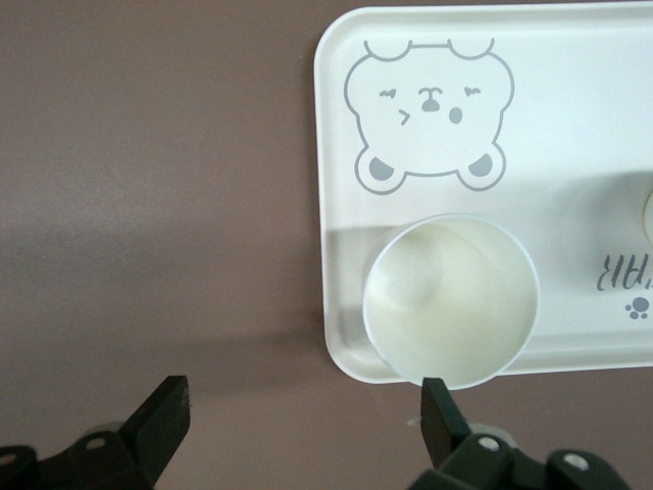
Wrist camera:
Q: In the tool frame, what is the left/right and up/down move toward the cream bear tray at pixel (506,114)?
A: 5 inches right, 5 inches up
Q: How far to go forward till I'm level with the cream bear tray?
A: 4 inches
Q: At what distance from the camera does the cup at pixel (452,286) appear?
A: 10 inches
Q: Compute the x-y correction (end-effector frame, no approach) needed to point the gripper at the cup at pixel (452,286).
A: 3 inches right, 1 inch up
